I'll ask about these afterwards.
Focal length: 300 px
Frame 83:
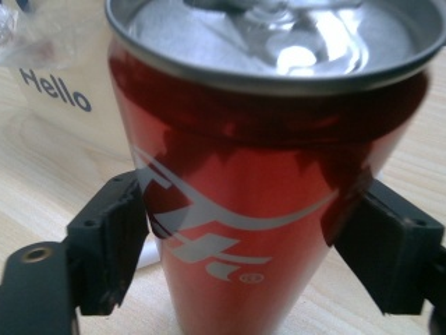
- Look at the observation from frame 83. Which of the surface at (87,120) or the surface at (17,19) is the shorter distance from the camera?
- The surface at (17,19).
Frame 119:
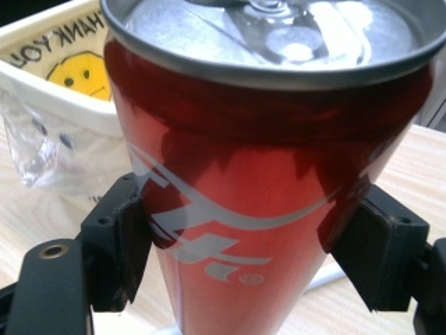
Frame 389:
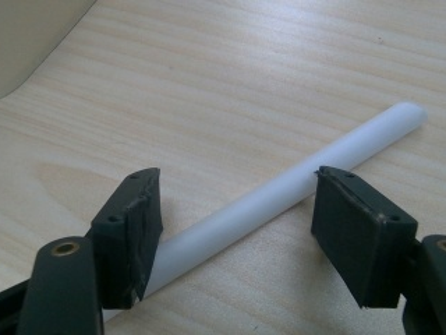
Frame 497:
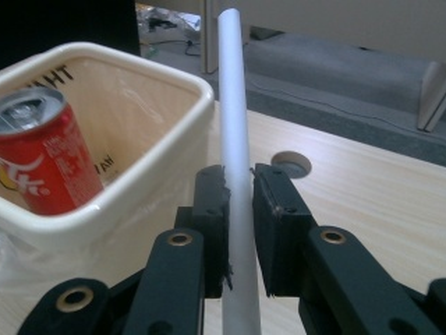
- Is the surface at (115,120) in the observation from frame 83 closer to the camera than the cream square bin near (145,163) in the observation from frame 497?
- No.
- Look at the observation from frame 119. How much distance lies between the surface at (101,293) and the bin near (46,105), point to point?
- 14 cm.
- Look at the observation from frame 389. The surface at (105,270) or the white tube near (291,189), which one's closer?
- The surface at (105,270).
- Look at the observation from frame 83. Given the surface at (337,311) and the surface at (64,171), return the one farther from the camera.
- The surface at (64,171).
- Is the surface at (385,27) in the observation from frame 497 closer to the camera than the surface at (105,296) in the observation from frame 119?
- No.
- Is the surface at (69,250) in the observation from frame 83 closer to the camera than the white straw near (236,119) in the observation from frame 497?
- Yes.
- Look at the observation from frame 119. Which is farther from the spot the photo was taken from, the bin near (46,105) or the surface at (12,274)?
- The surface at (12,274).
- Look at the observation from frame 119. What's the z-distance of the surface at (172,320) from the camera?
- 22 cm.
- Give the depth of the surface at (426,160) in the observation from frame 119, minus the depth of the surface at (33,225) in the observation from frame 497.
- 24 cm.
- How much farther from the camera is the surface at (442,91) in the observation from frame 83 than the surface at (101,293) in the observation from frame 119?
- 23 cm.
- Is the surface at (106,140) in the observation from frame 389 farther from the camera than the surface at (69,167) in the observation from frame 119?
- No.
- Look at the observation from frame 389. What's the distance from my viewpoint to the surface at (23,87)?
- 13 cm.
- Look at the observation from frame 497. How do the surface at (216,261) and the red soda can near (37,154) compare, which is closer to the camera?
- The surface at (216,261).
